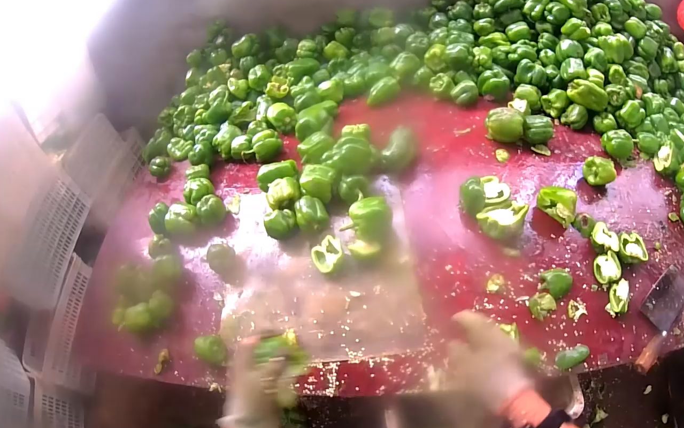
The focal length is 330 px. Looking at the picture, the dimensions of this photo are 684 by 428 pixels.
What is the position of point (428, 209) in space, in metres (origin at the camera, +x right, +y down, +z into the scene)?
(0.176, -0.010, 0.664)

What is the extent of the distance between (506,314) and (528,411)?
24.7 centimetres

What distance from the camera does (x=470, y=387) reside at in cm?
32.1

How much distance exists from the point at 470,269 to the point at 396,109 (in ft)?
1.750

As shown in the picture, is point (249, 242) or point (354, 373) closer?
point (354, 373)

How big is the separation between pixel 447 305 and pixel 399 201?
25.1cm

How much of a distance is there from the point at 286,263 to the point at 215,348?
22.4 cm

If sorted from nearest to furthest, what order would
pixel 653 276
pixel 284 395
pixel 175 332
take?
pixel 284 395 < pixel 653 276 < pixel 175 332

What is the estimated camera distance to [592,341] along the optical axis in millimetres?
410

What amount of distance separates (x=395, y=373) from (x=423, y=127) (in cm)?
60.3

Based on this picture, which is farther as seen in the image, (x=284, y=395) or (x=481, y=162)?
(x=481, y=162)

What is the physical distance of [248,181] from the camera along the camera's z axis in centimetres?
86.3

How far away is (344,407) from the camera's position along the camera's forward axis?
73.7 centimetres

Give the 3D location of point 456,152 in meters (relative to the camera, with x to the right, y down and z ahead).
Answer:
(0.265, -0.153, 0.744)

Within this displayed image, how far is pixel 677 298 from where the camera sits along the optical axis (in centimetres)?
37.9

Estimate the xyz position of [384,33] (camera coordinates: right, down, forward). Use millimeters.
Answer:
(112, -620, 999)

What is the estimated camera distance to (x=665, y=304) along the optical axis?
38.3 centimetres

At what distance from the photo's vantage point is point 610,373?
579 mm

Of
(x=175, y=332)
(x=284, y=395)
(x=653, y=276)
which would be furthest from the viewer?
(x=175, y=332)

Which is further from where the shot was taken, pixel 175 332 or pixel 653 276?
pixel 175 332

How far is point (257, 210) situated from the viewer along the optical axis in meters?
0.785

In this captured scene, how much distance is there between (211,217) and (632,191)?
101.8 centimetres

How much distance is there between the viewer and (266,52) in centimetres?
110.2
